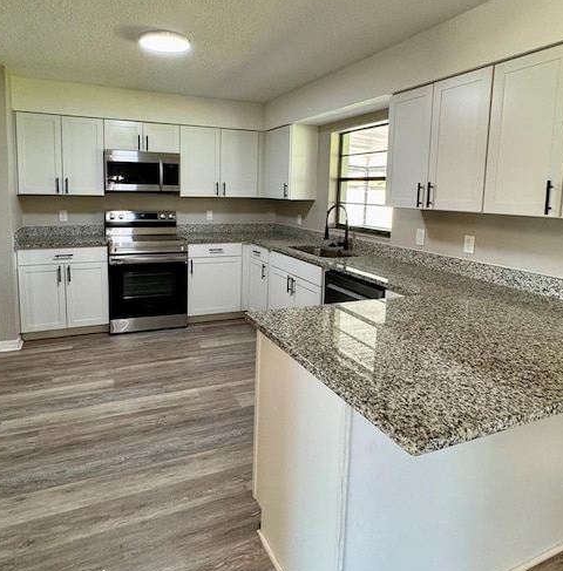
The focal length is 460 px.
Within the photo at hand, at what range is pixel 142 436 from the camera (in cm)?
261

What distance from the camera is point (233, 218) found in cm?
557

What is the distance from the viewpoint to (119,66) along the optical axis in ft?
12.1

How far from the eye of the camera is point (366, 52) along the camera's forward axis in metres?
3.29

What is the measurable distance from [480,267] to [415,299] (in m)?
0.79

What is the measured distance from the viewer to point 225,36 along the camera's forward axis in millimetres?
3020

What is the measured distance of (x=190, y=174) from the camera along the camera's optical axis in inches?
193

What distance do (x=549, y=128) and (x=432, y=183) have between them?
0.74 meters

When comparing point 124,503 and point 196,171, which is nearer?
point 124,503

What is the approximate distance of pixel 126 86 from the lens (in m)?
4.36

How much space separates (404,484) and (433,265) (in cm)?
213

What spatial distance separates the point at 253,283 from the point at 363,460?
3.71m

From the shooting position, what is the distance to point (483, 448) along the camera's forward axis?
154cm

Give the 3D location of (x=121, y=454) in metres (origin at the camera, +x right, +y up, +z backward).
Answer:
(-0.87, -0.92, -2.43)

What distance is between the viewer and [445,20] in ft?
8.91

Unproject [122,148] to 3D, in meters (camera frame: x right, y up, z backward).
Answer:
(-1.58, 1.35, -4.53)

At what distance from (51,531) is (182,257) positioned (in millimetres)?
3089

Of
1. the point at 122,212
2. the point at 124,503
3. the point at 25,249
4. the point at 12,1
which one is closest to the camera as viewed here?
the point at 124,503

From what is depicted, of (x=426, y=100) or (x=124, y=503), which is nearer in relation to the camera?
(x=124, y=503)

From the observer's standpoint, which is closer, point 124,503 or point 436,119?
point 124,503

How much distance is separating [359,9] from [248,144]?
2719 millimetres

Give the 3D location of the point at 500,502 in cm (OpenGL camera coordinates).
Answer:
(75, -75, -163)

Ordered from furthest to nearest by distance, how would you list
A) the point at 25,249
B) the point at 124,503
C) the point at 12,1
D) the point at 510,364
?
1. the point at 25,249
2. the point at 12,1
3. the point at 124,503
4. the point at 510,364
